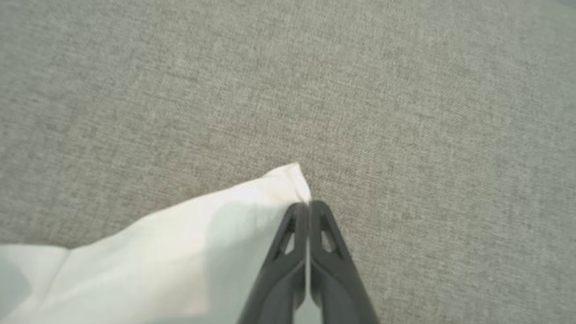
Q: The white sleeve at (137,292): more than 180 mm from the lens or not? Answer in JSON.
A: {"estimate": false}
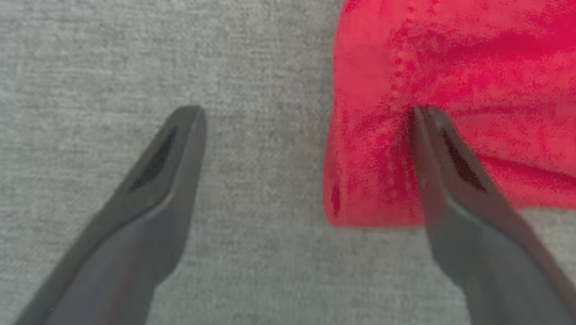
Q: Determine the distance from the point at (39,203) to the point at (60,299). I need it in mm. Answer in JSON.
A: {"estimate_mm": 54}
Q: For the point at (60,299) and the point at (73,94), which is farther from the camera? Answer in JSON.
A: {"estimate": "point at (73,94)"}
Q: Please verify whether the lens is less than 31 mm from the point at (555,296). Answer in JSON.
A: {"estimate": false}
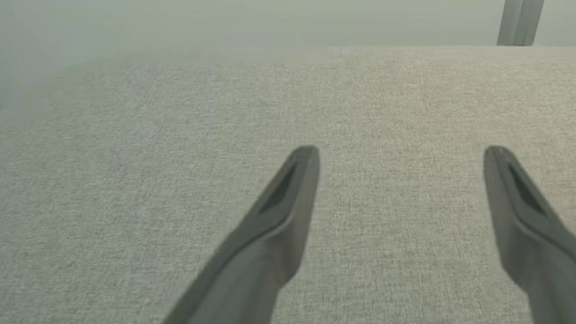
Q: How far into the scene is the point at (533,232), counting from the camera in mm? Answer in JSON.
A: {"estimate_mm": 72}
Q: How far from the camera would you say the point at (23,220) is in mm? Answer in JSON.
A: {"estimate_mm": 280}
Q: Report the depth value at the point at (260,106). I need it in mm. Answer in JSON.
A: {"estimate_mm": 344}
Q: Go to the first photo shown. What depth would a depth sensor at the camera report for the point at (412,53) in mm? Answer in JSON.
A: {"estimate_mm": 139}
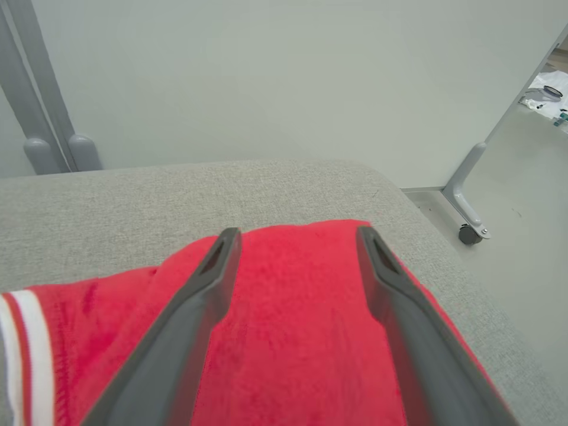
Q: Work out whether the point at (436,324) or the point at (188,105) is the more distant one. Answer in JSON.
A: {"estimate": "point at (188,105)"}
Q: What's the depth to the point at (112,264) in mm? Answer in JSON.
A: {"estimate_mm": 214}
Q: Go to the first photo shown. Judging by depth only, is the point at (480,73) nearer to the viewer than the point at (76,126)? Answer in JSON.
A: {"estimate": false}
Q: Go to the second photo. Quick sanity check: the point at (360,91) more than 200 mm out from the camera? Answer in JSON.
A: {"estimate": false}
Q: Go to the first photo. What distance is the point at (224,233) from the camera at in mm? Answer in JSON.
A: {"estimate_mm": 102}
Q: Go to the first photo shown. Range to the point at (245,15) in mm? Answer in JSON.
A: {"estimate_mm": 131}
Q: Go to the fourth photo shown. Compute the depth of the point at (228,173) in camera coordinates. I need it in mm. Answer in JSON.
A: {"estimate_mm": 326}
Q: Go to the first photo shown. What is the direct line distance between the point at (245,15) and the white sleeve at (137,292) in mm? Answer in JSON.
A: {"estimate_mm": 107}
